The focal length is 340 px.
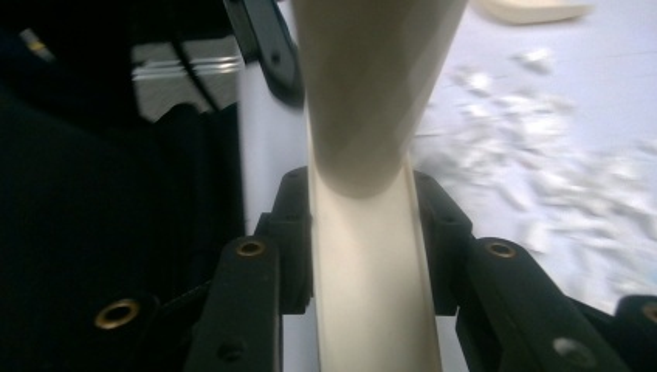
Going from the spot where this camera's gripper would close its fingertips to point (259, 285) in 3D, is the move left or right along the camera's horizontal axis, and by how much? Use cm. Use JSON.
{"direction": "left", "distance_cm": 2.1}

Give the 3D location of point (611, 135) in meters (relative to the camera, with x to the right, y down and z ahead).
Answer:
(0.220, -0.039, 0.259)

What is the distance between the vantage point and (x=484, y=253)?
0.231 ft

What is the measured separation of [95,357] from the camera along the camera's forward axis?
0.050 metres

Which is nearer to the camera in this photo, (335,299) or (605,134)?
(335,299)

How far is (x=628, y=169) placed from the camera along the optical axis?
24.1 centimetres

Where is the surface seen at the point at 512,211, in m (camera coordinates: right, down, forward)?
(0.119, 0.017, 0.216)

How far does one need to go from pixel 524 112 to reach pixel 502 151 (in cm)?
5.3

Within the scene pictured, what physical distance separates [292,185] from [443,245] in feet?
0.145

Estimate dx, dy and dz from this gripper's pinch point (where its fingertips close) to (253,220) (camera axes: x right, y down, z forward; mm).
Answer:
(-55, 15, 96)

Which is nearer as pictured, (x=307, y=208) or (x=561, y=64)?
(x=307, y=208)

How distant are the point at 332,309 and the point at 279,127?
0.194 meters

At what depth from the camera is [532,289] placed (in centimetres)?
6.0

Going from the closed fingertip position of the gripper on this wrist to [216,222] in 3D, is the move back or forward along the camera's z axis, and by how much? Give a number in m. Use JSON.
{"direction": "forward", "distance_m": 0.113}

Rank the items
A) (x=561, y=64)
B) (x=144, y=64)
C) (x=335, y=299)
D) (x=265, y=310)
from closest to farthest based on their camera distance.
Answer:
(x=265, y=310)
(x=335, y=299)
(x=561, y=64)
(x=144, y=64)

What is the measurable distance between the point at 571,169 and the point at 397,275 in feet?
0.742

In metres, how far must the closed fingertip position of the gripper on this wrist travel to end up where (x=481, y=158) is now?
0.162

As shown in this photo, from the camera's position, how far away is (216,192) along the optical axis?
0.785 ft

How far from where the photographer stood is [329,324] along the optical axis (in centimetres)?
7.3

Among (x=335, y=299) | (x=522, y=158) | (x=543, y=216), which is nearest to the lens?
(x=335, y=299)

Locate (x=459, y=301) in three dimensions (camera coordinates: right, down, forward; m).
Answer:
(0.030, 0.027, 0.077)

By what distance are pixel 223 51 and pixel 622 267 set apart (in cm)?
135.5

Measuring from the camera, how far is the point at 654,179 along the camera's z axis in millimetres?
237

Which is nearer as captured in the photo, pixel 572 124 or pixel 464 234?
pixel 464 234

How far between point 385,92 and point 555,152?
235 mm

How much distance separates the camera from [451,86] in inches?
11.20

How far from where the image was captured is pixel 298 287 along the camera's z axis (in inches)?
3.06
